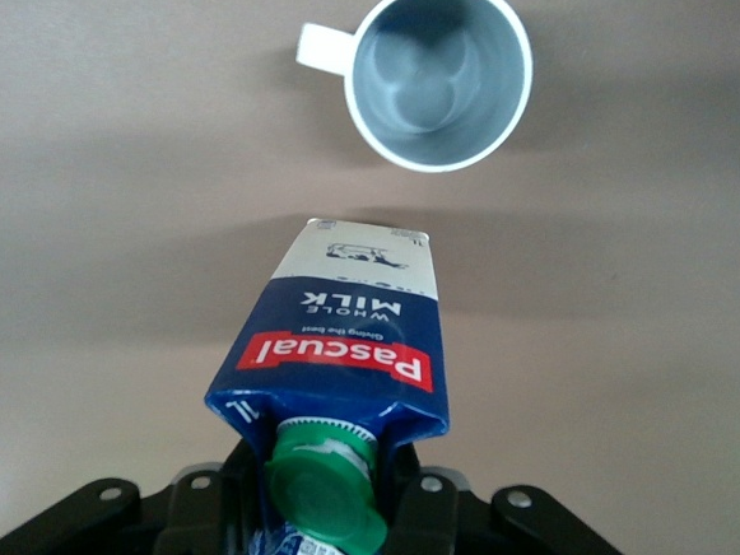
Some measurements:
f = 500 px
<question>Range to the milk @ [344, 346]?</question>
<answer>153 mm</answer>
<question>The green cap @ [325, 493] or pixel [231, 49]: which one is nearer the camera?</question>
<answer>The green cap @ [325, 493]</answer>
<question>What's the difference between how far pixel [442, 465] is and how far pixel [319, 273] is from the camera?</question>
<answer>237 mm</answer>
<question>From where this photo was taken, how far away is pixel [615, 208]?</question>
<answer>342 mm</answer>
